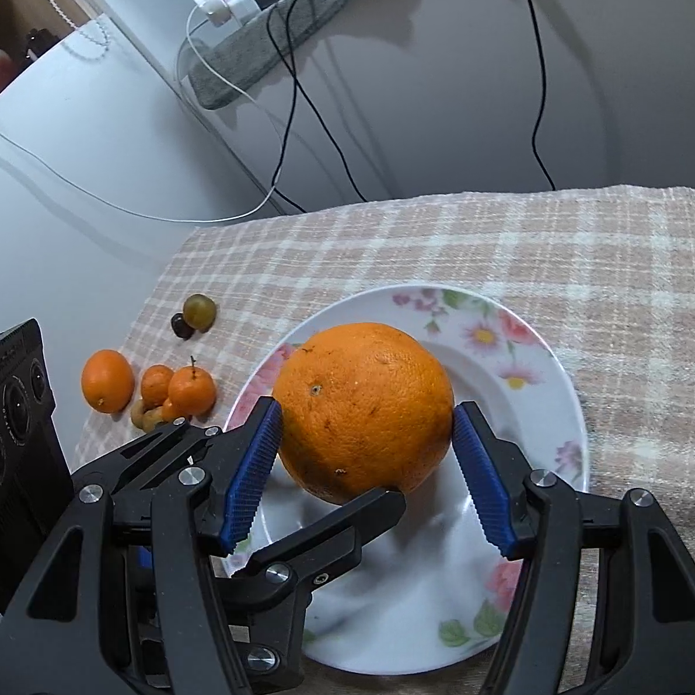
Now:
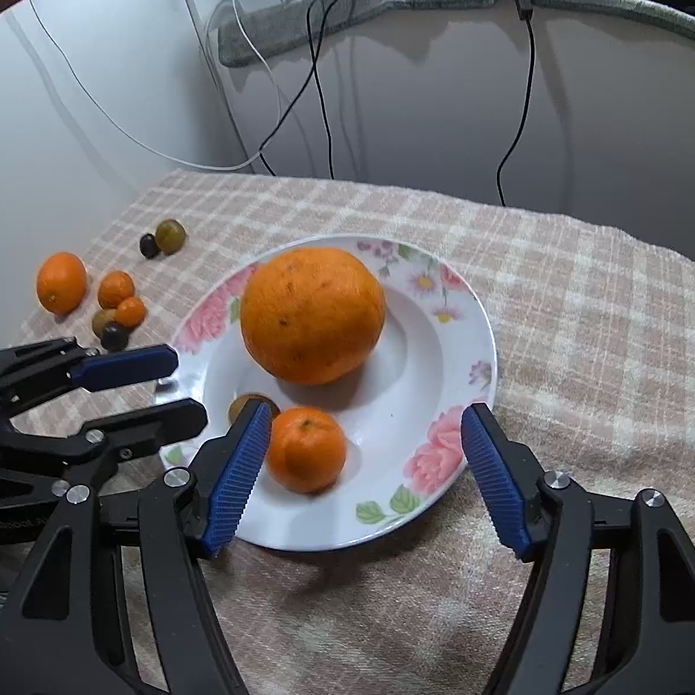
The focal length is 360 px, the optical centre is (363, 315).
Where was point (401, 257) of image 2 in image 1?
[449, 306]
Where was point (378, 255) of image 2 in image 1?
[421, 307]
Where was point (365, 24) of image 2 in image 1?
[333, 21]
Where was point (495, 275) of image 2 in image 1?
[566, 290]
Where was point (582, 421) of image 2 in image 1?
[689, 469]
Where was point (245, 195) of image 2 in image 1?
[266, 246]
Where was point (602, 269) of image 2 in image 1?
[684, 249]
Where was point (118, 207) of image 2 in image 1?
[147, 283]
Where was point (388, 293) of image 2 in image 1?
[443, 354]
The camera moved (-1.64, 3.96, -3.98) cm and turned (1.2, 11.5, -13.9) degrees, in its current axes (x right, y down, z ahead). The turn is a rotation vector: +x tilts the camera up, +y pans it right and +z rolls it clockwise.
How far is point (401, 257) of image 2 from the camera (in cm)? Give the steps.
Same point in image 1: (449, 306)
Lens distortion: small
Without the rotation = (449, 306) rotated by (-1.2, -11.5, 13.9) degrees = (375, 325)
Parallax in y = 325 - 257 = 68 px
Pixels from centre = 325 - 315 = 10 px
Depth = (focal length * move down - pixels from centre * move ahead) / parallax = (360 * 3.96 - 10 * (-3.98)) / 68 = (1425.6 - (-39.8)) / 68 = 1465.4 / 68 = 21.6 cm
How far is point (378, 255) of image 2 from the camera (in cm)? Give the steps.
Same point in image 1: (421, 307)
Lens distortion: small
Without the rotation = (421, 307) rotated by (-1.2, -11.5, 13.9) degrees = (348, 320)
Parallax in y = 320 - 255 = 65 px
Pixels from centre = 320 - 315 = 5 px
Depth = (focal length * move down - pixels from centre * move ahead) / parallax = (360 * 3.96 - 5 * (-3.98)) / 65 = (1425.6 - (-19.9)) / 65 = 1445.5 / 65 = 22.2 cm
